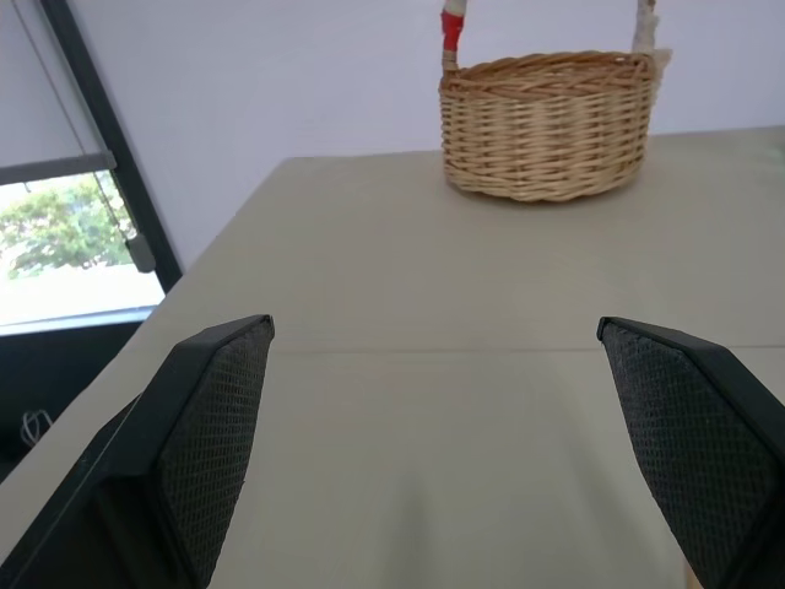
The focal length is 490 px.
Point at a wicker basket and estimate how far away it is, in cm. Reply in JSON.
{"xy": [548, 120], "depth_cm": 39.8}
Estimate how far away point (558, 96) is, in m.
0.389
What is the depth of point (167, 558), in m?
0.062
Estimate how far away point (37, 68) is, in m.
0.859
